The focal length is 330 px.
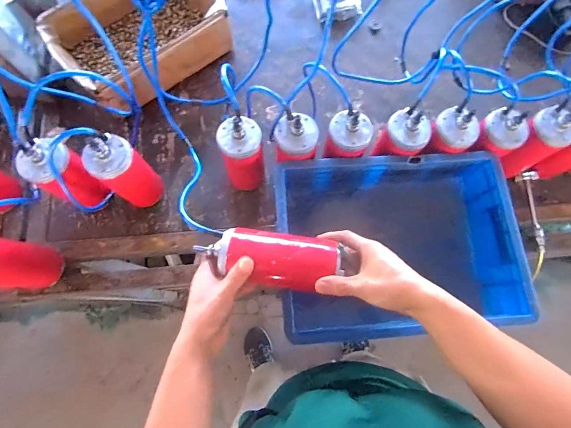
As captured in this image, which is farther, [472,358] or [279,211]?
[279,211]

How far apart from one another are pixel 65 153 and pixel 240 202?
1.005 ft

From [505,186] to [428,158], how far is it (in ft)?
0.442

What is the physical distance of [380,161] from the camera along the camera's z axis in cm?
58.0

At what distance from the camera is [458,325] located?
1.285ft

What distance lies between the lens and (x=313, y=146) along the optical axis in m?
0.555

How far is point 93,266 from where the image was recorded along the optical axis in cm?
83.9

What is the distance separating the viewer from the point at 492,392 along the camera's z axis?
37.7cm

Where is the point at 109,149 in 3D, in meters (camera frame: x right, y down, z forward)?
(-0.280, -0.104, 0.541)

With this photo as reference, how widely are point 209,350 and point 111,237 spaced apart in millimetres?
366

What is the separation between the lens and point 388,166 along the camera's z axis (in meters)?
0.583

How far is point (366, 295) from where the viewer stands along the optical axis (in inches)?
16.65

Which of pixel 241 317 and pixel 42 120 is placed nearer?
pixel 42 120

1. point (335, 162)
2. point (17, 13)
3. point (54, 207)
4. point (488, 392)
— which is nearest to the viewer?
point (488, 392)

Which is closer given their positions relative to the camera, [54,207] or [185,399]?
[185,399]

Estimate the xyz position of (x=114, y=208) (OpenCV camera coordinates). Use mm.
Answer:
(-338, -12, 672)

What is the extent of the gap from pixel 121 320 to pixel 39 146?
3.462ft

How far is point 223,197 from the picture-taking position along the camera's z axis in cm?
69.3

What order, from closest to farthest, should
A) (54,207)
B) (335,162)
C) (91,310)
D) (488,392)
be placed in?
(488,392), (335,162), (54,207), (91,310)

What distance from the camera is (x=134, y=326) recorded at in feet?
4.559

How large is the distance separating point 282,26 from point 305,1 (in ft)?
0.315

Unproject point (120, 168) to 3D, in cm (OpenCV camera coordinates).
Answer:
(-26.3, -7.4, 54.2)

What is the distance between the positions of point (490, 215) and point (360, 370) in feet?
1.163
